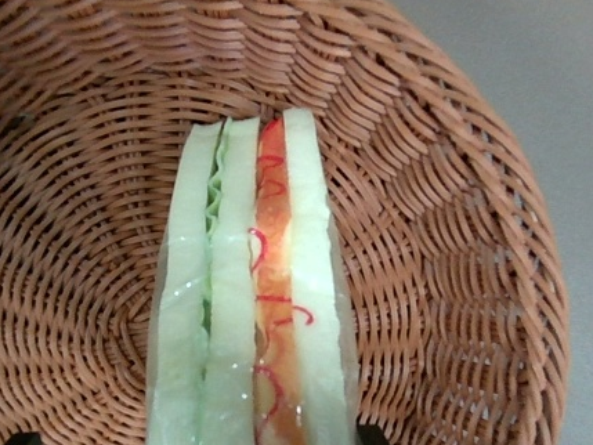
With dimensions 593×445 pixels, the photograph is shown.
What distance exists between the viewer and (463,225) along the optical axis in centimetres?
19.7

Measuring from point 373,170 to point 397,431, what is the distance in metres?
0.11

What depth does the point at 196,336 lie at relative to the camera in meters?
0.14

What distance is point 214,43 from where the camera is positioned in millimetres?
195

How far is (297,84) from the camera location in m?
0.20

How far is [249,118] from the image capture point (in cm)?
21.4

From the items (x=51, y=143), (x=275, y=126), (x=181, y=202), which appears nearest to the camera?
(x=181, y=202)

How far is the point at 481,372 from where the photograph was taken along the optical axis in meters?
0.20

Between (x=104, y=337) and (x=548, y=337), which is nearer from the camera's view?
(x=548, y=337)

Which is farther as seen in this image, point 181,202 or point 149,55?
point 149,55

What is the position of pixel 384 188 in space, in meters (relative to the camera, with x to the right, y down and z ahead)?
(0.036, -0.014, 0.222)

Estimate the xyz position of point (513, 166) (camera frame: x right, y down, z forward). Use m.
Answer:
(0.071, -0.018, 0.179)

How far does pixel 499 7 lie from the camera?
0.751 feet

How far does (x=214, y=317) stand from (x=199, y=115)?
99 millimetres

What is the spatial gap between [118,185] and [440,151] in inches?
4.93

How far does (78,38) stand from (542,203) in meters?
0.17

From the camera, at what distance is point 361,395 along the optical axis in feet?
0.74
